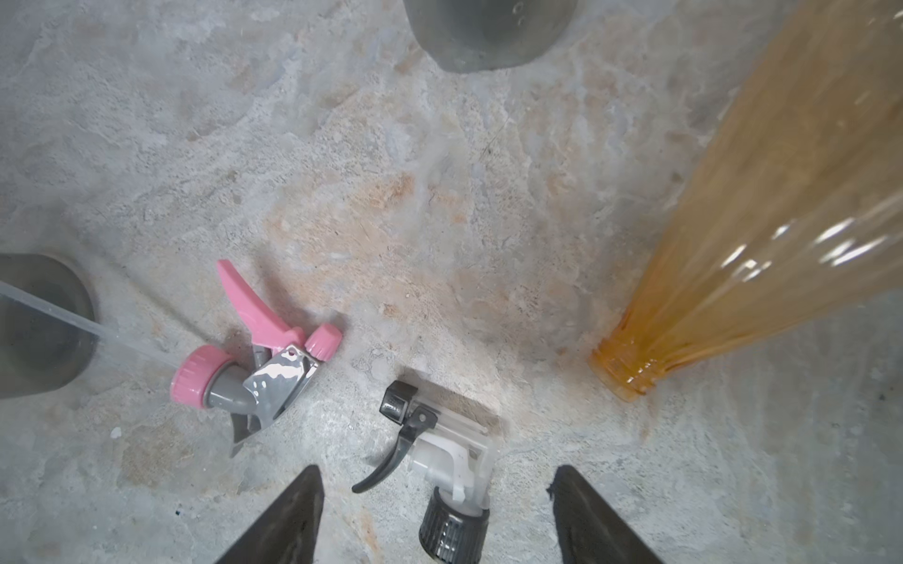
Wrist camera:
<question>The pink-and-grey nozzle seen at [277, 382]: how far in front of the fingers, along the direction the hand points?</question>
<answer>That'd be 7.3 centimetres.</answer>
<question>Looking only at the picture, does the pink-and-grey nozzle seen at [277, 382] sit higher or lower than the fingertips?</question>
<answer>The pink-and-grey nozzle seen at [277, 382] is higher in the picture.</answer>
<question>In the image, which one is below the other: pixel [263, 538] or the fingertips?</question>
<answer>In the image, pixel [263, 538] is below the fingertips.</answer>
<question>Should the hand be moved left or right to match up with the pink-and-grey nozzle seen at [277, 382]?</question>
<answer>Confirmed: left.</answer>
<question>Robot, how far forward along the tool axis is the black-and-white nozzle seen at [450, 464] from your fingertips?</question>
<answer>4.9 centimetres along the approach axis.</answer>
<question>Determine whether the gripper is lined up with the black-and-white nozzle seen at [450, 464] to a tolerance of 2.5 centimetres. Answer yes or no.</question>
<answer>no</answer>
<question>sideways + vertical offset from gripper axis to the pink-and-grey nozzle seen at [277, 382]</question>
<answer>You'd move 8.9 centimetres to the left and 2.7 centimetres down.</answer>
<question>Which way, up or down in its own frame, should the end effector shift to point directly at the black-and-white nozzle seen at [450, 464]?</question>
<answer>Move the gripper down.</answer>
